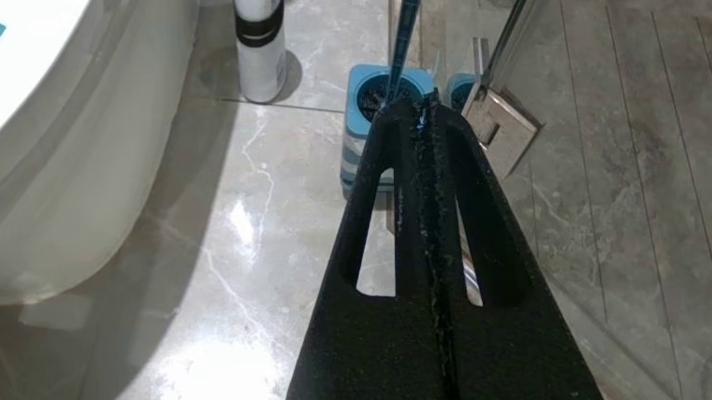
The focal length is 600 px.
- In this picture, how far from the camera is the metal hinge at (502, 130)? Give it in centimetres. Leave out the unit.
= 53.3
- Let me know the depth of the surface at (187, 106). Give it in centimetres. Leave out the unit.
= 84.9
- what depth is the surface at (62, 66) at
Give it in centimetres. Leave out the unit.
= 42.1
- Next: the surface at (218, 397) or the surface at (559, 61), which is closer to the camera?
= surface at (559, 61)
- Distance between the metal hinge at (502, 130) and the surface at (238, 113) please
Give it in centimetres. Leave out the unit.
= 44.4
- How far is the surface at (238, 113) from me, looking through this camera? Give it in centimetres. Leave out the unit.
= 85.5
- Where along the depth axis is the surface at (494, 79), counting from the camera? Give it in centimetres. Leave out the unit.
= 50.4
